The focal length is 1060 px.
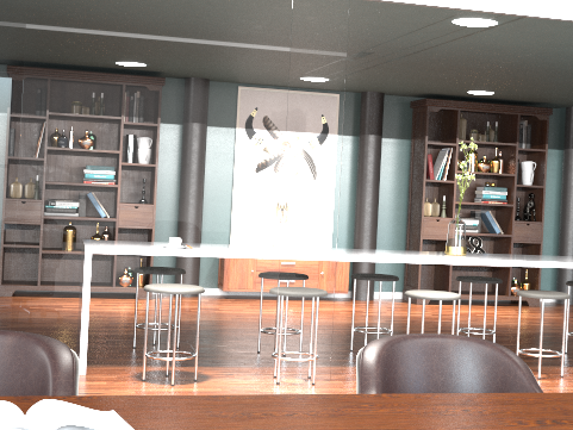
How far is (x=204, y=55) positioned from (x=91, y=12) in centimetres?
46

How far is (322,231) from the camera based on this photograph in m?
4.38

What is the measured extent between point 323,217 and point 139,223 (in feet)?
2.44

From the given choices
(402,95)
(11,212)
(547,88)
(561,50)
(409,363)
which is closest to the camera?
(409,363)

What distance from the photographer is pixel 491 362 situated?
7.81 feet

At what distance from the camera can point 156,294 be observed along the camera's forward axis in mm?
4231

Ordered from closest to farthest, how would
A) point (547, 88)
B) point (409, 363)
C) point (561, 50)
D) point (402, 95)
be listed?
point (409, 363)
point (561, 50)
point (547, 88)
point (402, 95)

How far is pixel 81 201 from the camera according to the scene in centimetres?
416

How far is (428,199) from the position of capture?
415 inches

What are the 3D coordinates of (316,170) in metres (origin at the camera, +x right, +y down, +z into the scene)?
(0.12, -0.18, 4.36)

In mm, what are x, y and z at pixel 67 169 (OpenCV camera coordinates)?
(-839, -175, 4139)

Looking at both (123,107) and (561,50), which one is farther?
(561,50)

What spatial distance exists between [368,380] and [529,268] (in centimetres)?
865

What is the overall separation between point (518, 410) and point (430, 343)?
54 cm

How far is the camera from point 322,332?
4.39 m

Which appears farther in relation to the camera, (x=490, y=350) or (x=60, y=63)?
(x=60, y=63)

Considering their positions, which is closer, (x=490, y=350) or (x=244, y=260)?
(x=490, y=350)

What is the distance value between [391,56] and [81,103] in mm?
3680

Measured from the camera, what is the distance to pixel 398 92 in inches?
398

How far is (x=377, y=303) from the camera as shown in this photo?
33.1 ft

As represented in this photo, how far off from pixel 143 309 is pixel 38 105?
884 mm

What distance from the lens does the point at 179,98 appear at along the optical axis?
13.8 feet

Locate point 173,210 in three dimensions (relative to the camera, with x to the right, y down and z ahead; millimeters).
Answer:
(-445, -20, 4231)
